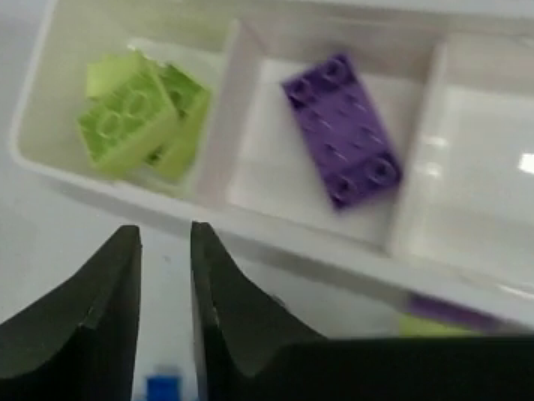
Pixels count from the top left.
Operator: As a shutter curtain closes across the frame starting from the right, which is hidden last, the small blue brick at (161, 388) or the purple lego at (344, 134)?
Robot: The small blue brick.
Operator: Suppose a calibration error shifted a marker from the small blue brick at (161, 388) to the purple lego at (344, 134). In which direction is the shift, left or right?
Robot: Right.
